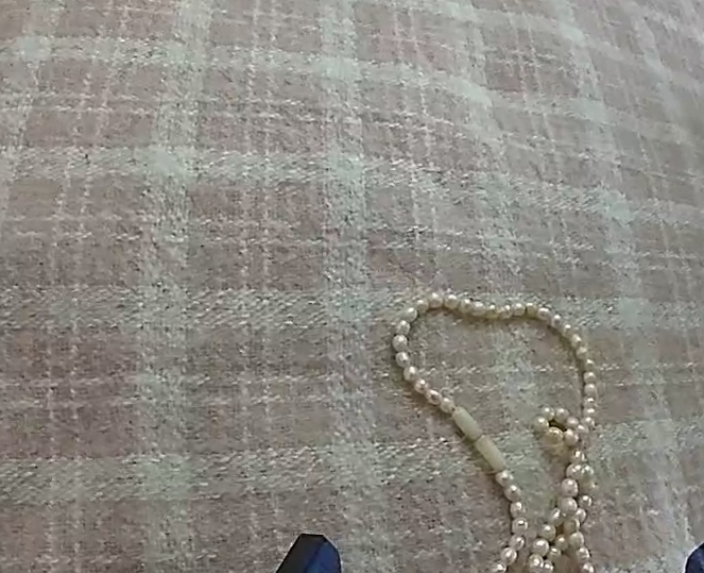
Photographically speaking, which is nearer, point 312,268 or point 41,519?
point 41,519

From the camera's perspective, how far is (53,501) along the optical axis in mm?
128

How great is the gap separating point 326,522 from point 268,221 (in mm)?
77

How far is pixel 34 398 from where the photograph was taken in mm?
136

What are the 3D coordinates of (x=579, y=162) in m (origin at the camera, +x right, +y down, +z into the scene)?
(0.076, -0.044, 0.214)

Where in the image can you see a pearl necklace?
(516,477)

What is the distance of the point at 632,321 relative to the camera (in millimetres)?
192

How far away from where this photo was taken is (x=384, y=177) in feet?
0.611

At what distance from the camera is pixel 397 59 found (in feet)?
0.686

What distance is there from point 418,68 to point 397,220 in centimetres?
6.1

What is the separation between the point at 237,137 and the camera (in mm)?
178

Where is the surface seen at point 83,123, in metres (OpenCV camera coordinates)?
(-0.076, -0.046, 0.167)

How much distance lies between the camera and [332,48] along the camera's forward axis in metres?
0.203

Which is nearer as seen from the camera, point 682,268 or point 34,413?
point 34,413

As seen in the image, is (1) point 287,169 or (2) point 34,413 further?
(1) point 287,169

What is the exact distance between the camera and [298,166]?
180mm

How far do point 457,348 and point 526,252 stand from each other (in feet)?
0.135

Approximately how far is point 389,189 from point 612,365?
0.274 feet
